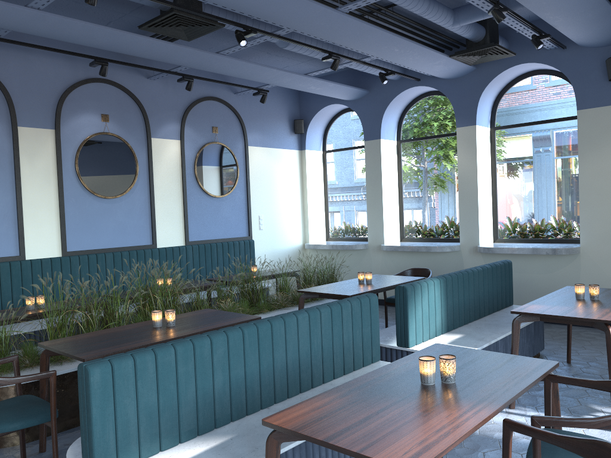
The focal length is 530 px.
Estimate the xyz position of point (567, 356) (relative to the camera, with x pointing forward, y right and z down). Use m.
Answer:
(5.14, 2.54, 1.24)

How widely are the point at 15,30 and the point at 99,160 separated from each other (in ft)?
6.75

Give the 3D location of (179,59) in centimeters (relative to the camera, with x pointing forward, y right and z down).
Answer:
(611, -145, -195)

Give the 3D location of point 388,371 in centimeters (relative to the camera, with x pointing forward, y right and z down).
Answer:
(267, 42, 72)

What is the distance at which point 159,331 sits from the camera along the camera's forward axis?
3.81m

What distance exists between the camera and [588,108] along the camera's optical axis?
642cm

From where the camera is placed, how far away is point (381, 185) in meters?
8.47

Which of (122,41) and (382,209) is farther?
(382,209)

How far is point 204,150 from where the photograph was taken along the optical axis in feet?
26.2

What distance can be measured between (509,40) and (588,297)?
4.01 m

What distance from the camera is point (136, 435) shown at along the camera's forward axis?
8.01 feet

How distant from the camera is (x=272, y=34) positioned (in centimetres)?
563

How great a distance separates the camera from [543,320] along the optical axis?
403cm

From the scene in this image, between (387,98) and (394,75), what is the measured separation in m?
1.08

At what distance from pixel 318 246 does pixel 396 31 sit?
3770 millimetres

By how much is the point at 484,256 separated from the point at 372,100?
3.05 metres

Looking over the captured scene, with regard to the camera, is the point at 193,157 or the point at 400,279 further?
the point at 193,157

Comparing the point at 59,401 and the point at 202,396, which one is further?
the point at 59,401

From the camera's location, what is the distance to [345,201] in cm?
960

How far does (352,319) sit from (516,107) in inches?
205

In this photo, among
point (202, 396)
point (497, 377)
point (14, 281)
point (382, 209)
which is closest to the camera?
point (497, 377)

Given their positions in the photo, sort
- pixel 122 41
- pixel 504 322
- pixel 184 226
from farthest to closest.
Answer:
1. pixel 184 226
2. pixel 122 41
3. pixel 504 322

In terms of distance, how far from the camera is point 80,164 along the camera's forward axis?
657 cm
